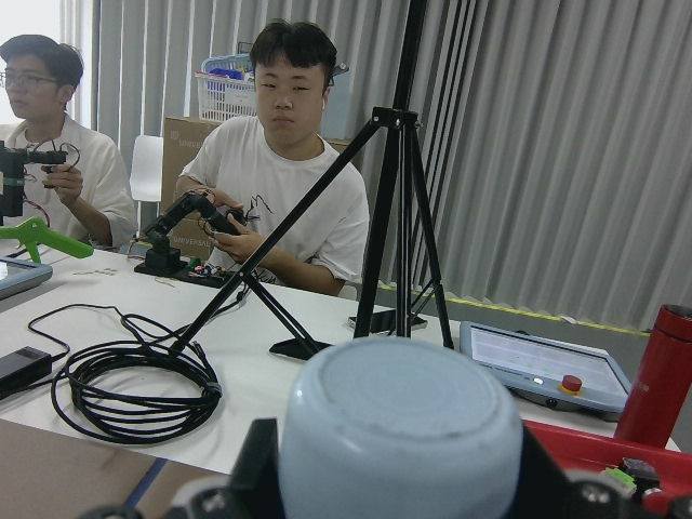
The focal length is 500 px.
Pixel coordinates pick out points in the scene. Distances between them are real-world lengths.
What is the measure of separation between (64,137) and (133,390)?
1.151 meters

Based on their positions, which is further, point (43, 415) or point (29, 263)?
point (29, 263)

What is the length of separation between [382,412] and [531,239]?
339.9 centimetres

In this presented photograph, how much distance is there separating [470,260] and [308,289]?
223.3 cm

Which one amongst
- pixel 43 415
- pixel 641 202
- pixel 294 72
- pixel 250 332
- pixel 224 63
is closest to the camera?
pixel 43 415

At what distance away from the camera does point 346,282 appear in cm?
144.7

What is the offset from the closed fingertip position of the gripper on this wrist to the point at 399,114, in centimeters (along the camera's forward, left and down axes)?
(43.5, -4.9, -23.0)

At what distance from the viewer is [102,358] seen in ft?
2.370

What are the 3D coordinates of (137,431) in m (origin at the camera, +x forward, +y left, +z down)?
(0.600, 0.251, 0.206)

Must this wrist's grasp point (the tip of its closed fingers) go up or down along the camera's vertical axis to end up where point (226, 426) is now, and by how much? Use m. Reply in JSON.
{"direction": "down", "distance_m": 0.158}

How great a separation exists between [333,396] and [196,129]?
2.541 metres

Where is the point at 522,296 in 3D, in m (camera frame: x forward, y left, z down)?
(3.399, -1.179, 0.252)

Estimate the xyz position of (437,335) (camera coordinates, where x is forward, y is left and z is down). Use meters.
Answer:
(1.009, -0.179, 0.153)

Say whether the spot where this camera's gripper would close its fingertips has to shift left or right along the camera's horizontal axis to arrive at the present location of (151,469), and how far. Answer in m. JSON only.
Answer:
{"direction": "left", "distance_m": 0.188}

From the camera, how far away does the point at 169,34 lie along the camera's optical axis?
3.192 m

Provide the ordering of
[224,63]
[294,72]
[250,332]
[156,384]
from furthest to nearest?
[224,63]
[294,72]
[250,332]
[156,384]

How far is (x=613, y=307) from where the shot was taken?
3.326m

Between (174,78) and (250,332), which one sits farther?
(174,78)

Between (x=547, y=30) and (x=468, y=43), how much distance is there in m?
0.458

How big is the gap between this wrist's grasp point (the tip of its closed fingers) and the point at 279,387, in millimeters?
619

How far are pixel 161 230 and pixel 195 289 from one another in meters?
0.204

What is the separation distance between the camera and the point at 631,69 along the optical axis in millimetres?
2953

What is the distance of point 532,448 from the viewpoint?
13.0 centimetres

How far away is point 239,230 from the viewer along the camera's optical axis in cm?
130.0

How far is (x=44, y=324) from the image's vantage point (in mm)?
822

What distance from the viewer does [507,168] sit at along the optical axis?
3194 millimetres

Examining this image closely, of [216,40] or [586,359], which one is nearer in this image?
[586,359]
